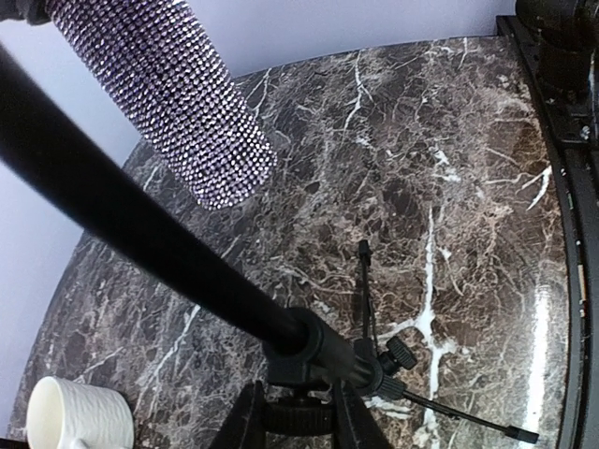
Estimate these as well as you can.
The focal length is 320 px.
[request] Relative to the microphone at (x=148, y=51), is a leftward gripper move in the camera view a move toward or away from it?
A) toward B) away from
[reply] A
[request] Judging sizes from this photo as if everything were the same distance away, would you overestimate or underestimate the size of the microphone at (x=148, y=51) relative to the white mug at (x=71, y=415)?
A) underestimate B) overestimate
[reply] B
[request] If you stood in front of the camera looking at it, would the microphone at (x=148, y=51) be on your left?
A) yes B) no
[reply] B
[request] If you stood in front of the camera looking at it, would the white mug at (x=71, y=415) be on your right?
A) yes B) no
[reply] A
